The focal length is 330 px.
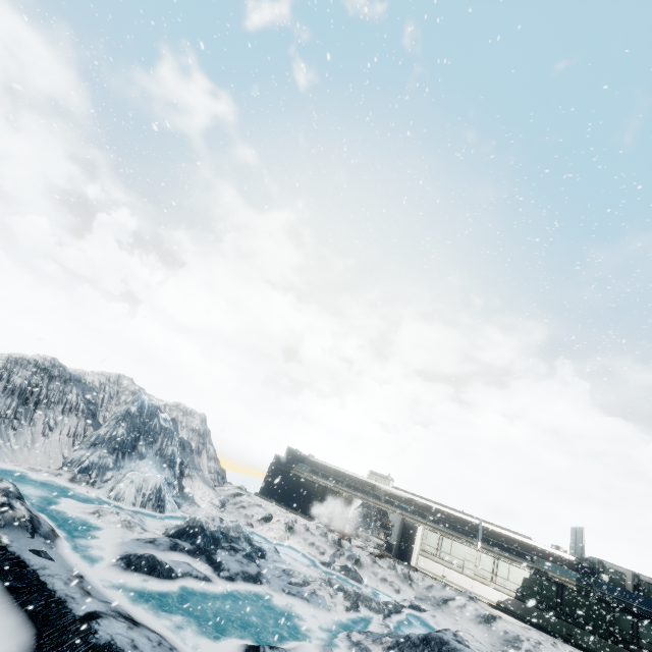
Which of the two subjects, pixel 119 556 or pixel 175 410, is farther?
pixel 175 410

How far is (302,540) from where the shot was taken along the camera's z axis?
2191 cm

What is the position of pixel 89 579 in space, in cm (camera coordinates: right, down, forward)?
(-661, 707, 910)

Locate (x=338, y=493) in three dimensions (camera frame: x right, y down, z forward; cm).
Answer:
(109, 1429, 2780)

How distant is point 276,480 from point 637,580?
85.9ft

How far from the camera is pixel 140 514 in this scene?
53.8 feet

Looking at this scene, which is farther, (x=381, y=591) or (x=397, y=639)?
(x=381, y=591)

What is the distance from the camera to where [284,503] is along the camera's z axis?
1128 inches

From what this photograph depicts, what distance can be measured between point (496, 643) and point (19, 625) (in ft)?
67.1

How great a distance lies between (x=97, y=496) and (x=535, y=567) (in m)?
27.0

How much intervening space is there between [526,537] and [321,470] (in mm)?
18033

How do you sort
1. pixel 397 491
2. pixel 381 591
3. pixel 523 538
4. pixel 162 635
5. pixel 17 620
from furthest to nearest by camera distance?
1. pixel 397 491
2. pixel 523 538
3. pixel 381 591
4. pixel 162 635
5. pixel 17 620

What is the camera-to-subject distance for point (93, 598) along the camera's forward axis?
8.00 meters

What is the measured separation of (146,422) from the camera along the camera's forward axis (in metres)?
23.5

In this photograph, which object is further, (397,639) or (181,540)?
(181,540)

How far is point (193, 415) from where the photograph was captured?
96.0 ft

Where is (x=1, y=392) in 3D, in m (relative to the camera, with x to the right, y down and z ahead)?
(-17.40, 3.58, 17.48)

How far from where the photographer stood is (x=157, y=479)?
1822cm

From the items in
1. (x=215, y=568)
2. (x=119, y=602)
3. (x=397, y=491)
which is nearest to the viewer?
(x=119, y=602)

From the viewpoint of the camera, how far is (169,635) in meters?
8.32

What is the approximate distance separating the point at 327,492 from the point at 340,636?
16568 millimetres

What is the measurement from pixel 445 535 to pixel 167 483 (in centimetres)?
1980

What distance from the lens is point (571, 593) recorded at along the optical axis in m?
20.2
